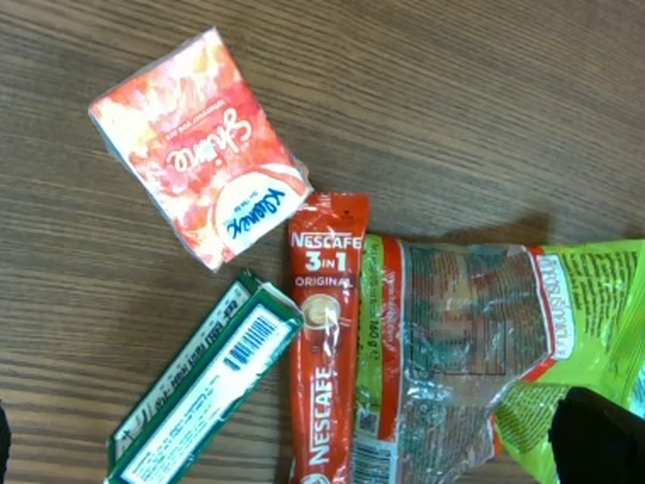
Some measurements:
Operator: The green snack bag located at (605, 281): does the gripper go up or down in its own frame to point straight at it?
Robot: Down.
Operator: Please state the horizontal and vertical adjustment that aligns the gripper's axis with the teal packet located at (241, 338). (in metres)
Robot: Left by 0.015 metres; down by 0.059 metres.
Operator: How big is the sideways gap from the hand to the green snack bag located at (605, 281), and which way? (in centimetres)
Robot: Right by 15.2 centimetres.
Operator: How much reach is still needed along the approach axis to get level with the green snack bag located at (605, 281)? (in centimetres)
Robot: About 15.0 centimetres.
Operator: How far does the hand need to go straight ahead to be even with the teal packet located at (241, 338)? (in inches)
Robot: About 3.9 inches.
